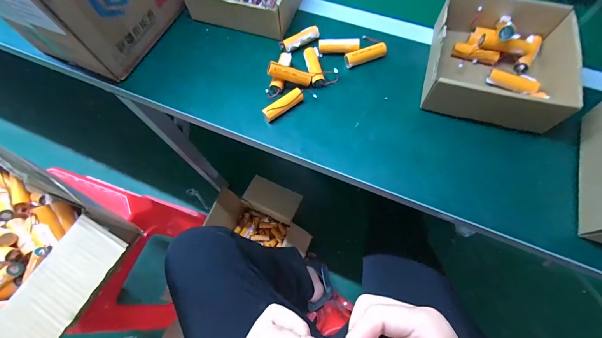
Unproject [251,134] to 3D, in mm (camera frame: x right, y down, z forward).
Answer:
(-81, -57, 455)

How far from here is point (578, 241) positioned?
1.193ft

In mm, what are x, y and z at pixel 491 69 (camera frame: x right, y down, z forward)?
(315, -165, 457)

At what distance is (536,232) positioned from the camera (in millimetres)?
374

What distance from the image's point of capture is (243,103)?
1.600 feet

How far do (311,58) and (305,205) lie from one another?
652 millimetres

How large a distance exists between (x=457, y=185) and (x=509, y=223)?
81mm

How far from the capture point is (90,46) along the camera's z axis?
432mm

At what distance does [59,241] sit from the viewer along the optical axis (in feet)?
1.393

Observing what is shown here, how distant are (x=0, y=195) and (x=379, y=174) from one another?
671mm

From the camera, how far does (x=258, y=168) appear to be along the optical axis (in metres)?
1.018

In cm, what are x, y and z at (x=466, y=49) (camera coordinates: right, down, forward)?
(28.1, -20.3, 47.2)

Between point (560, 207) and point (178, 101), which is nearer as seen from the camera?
point (560, 207)

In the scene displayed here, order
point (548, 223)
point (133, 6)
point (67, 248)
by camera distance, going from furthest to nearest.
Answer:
1. point (133, 6)
2. point (67, 248)
3. point (548, 223)

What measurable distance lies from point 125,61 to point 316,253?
854mm

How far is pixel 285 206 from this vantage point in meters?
1.041

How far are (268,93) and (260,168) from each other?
568 millimetres

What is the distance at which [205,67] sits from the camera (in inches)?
20.77

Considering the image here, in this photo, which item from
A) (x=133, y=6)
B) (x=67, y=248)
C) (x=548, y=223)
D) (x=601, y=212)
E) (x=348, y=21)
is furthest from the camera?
(x=348, y=21)

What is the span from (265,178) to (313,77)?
618mm

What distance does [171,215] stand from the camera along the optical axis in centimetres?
87.8

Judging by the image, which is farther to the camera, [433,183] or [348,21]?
[348,21]

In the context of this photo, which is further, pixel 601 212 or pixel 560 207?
pixel 560 207
